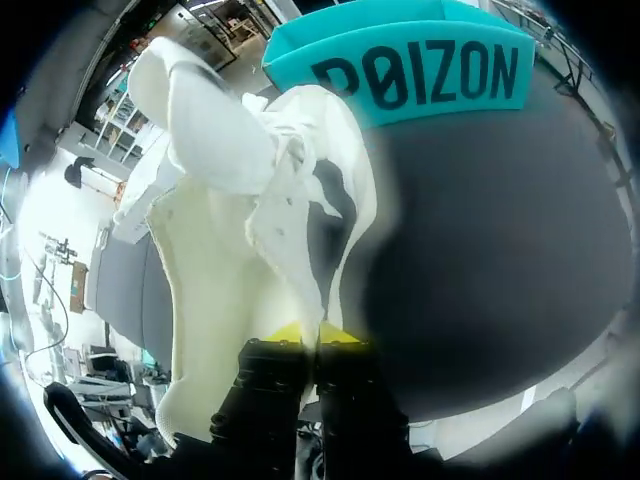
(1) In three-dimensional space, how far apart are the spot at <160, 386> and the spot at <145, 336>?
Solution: 143.8 cm.
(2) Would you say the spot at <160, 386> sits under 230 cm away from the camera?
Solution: Yes.
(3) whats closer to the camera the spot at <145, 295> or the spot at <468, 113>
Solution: The spot at <468, 113>.
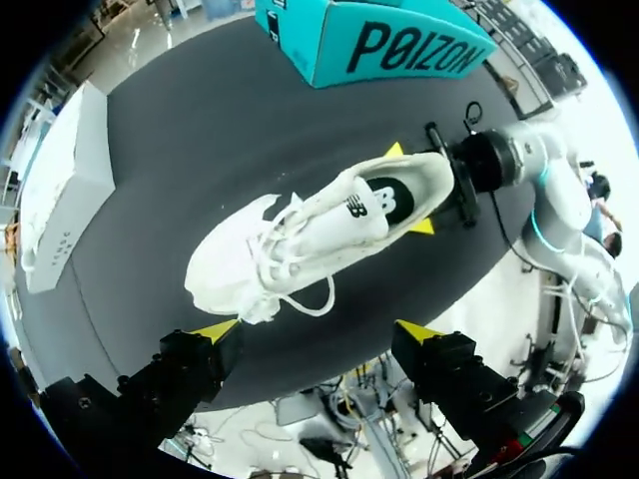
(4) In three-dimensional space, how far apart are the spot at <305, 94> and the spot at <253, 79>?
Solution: 8.9 cm.
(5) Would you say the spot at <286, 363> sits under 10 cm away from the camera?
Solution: No.
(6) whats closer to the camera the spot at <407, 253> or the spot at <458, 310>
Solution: The spot at <407, 253>.
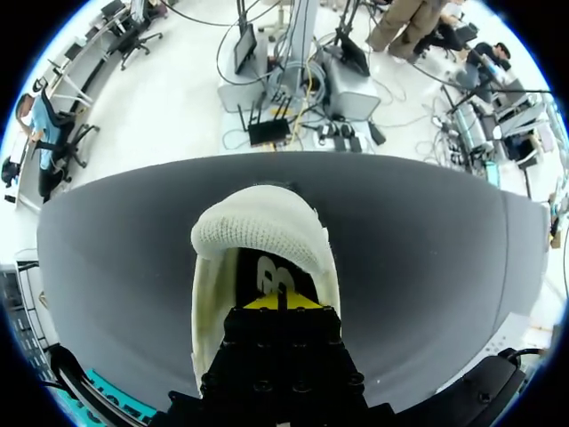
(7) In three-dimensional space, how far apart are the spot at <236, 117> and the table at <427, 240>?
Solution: 97.7 cm.
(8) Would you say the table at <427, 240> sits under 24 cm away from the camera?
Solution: Yes.
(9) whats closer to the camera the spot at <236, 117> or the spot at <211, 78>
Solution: The spot at <236, 117>.
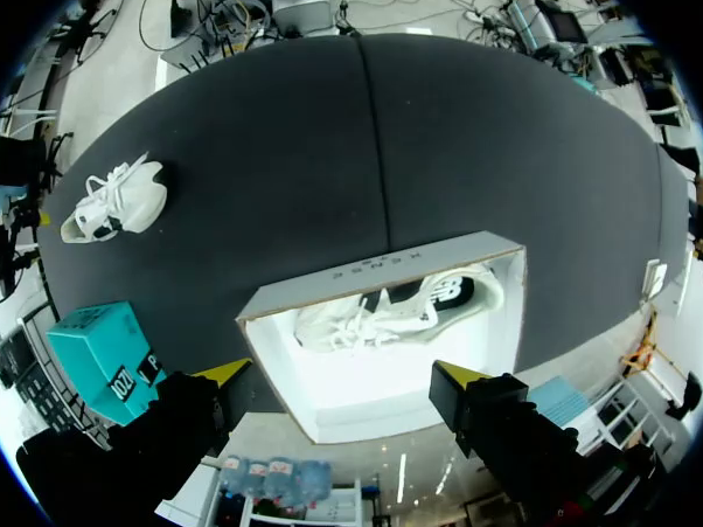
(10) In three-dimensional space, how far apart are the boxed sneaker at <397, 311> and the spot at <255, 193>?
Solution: 25.5 cm.
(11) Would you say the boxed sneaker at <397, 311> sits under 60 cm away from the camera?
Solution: Yes.
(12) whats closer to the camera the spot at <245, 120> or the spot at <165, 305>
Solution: The spot at <245, 120>.
